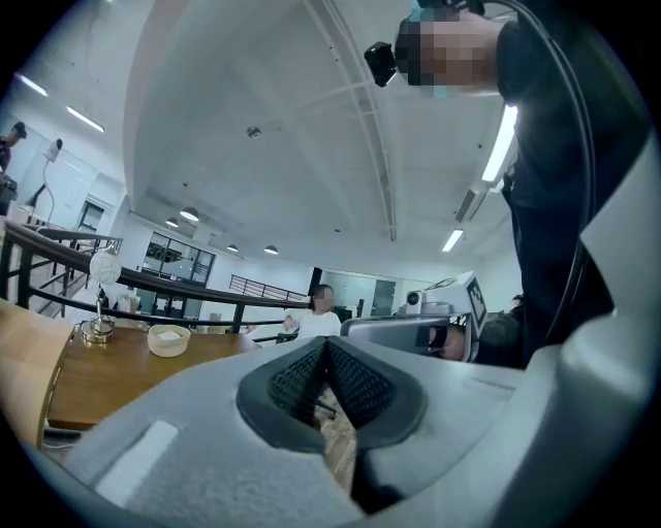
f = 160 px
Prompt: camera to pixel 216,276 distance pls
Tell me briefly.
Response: Maybe 6.86 metres.

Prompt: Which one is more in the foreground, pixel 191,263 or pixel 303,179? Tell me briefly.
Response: Pixel 303,179.

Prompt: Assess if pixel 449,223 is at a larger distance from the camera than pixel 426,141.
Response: Yes.

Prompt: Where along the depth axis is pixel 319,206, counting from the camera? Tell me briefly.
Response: Somewhere near 4.36 metres.

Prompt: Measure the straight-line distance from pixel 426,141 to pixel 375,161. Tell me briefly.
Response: Just about 0.86 metres.

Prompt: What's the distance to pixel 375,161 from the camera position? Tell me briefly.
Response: About 2.30 metres from the camera.

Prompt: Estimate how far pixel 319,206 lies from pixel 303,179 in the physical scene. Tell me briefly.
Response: About 1.08 metres.

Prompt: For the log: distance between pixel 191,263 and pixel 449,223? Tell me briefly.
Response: Somewhere around 10.17 metres.

